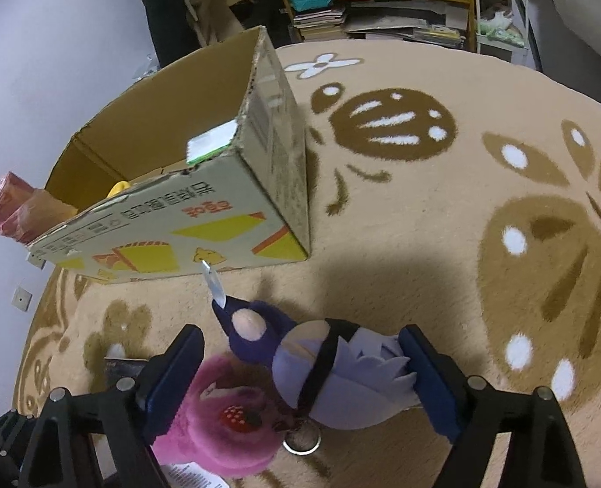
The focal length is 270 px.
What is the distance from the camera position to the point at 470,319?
0.437 feet

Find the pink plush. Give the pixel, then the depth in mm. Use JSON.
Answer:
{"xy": [223, 423], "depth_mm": 103}

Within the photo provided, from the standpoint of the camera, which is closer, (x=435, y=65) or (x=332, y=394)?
(x=332, y=394)

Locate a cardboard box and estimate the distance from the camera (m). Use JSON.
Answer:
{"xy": [214, 226], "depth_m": 0.139}

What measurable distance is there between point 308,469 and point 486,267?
0.552 ft

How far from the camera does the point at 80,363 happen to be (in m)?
0.196

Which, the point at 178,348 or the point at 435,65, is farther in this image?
the point at 435,65

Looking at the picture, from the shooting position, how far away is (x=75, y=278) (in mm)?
278

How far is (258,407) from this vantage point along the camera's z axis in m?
0.118

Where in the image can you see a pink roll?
[17,213]

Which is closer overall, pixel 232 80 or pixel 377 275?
pixel 377 275

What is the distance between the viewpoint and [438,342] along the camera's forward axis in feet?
0.441

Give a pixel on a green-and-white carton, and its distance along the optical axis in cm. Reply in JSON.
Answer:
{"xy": [210, 143], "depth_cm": 14.6}

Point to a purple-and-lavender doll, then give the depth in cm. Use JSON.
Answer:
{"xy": [332, 380], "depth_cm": 9.1}

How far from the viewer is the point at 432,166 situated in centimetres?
18.9

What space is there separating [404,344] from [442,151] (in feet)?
0.550

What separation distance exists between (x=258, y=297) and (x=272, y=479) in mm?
126

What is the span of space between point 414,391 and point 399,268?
88 mm

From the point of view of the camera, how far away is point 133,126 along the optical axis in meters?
0.221

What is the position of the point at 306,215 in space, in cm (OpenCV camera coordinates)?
(0.4, -2.0, 19.3)

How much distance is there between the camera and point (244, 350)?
0.115 m

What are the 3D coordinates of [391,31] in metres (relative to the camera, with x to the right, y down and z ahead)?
(0.339, -0.799, 0.731)
